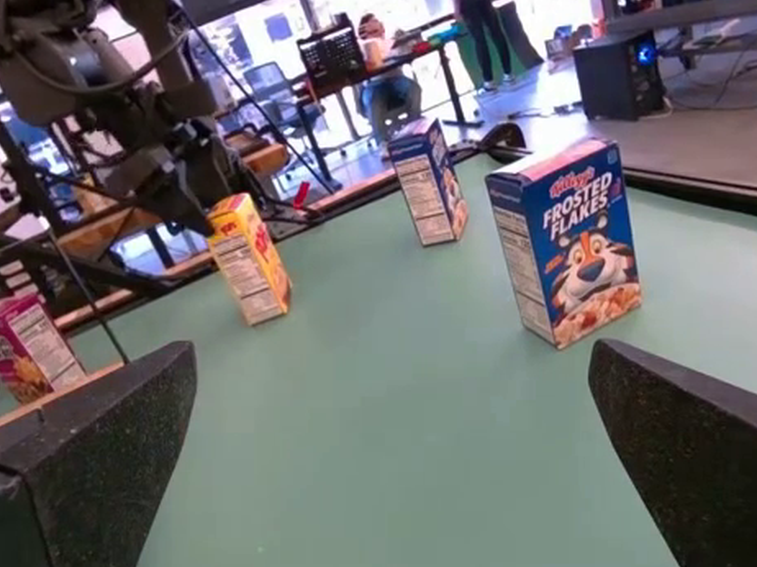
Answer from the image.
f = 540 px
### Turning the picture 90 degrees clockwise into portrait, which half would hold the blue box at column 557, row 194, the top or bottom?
bottom

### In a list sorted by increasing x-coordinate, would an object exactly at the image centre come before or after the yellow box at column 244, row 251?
after

